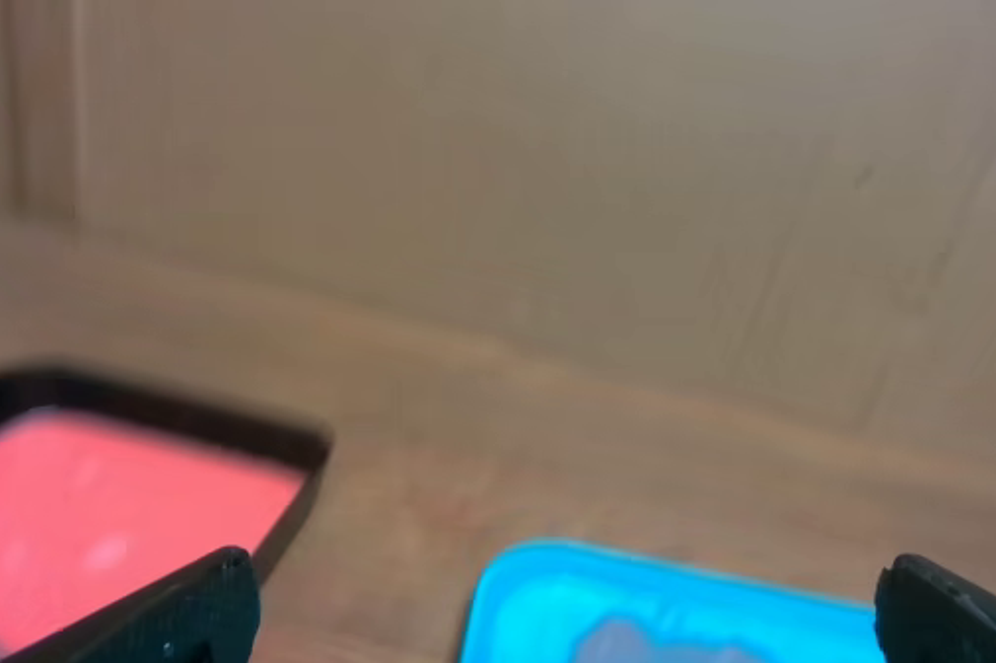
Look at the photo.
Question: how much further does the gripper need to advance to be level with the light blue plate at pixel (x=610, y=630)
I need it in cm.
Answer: ~16.9 centimetres

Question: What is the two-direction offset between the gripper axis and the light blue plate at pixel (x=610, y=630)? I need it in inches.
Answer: right by 0.9 inches; down by 8.1 inches

